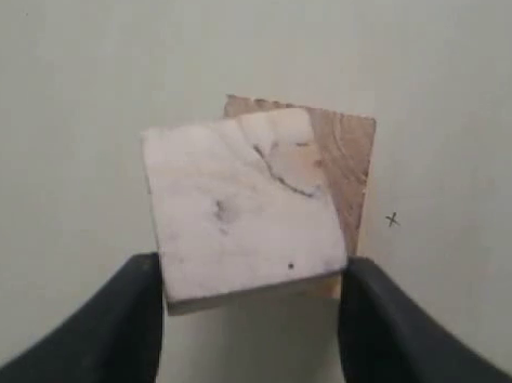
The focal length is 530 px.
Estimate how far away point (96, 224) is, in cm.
36.0
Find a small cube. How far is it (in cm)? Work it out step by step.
Location: (245, 214)
Endpoints: (154, 222), (329, 195)
Apparent span = sqrt((329 - 154)^2 + (222 - 195)^2) = 177 px
Real span: about 3.9 cm
Distance = focal length * real span / apparent span = 530 * 3.9 / 177 = 11.7 cm
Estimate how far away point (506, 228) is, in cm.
33.2
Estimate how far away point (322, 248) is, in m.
0.114
